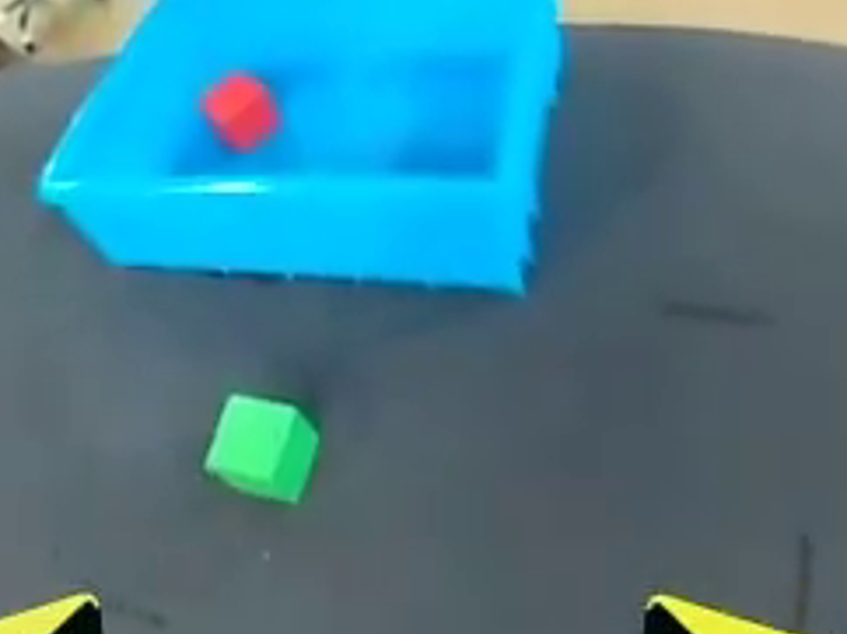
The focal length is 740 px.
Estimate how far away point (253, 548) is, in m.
0.283
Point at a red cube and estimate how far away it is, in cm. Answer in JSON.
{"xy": [239, 106], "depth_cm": 36.7}
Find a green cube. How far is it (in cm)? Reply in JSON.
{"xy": [264, 450], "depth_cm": 27.1}
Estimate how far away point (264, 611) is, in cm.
26.9
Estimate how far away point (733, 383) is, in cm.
26.4
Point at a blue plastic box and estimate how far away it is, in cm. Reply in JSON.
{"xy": [411, 61], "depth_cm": 39.0}
